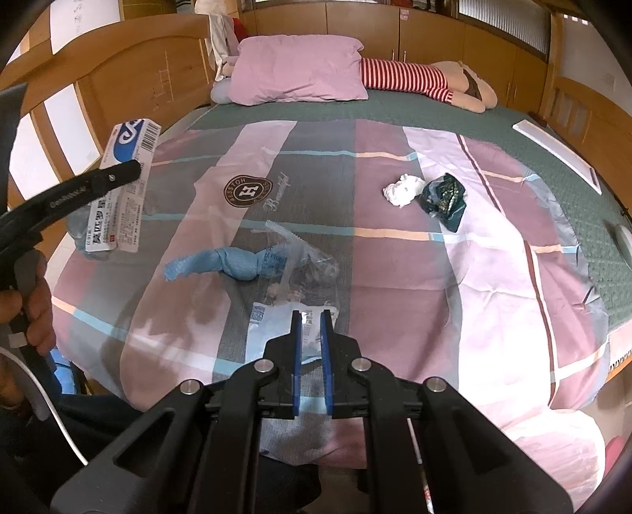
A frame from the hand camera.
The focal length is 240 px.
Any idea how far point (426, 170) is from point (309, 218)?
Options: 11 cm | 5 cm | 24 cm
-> 24 cm
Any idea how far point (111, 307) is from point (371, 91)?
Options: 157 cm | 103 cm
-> 103 cm
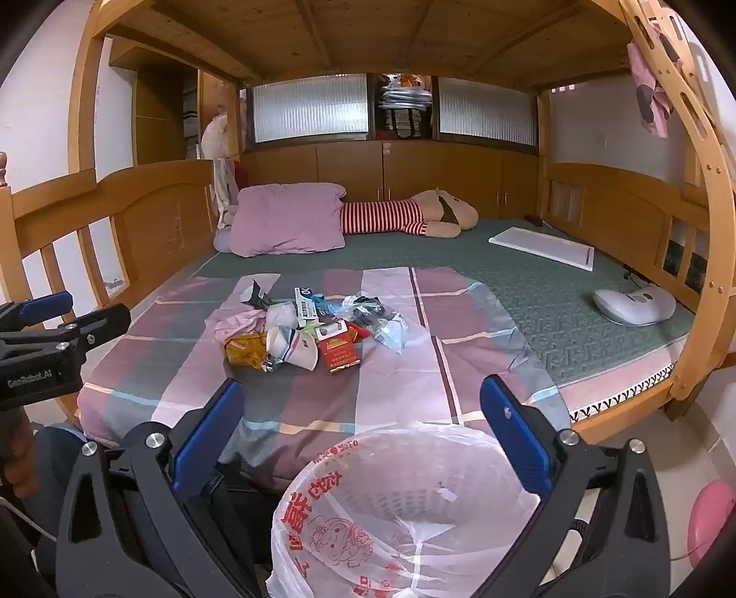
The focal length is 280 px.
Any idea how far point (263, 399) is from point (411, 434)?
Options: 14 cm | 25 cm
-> 25 cm
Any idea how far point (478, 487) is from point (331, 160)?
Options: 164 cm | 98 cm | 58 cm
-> 164 cm
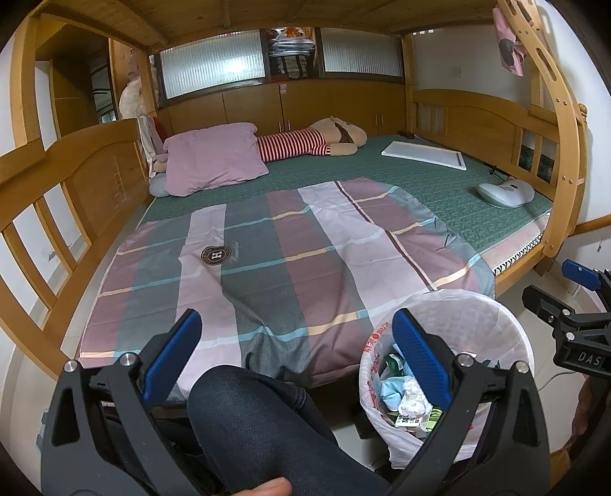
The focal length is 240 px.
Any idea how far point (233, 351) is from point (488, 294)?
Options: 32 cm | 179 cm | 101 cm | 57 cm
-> 57 cm
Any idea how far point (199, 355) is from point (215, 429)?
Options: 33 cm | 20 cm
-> 20 cm
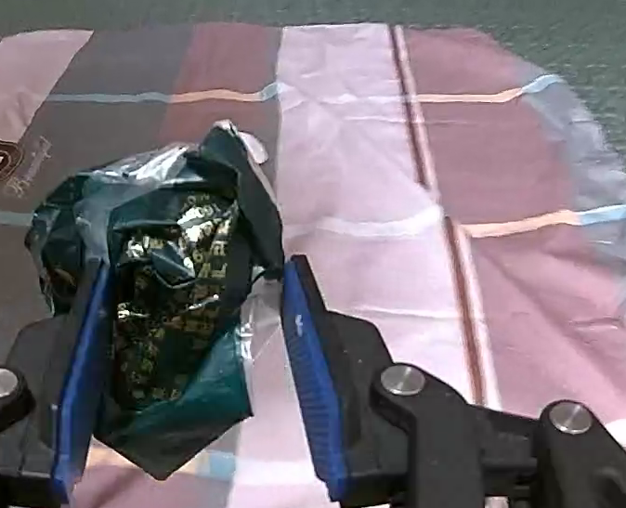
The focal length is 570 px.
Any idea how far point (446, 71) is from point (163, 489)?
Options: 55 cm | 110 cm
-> 55 cm
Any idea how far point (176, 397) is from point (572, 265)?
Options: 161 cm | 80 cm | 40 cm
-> 40 cm
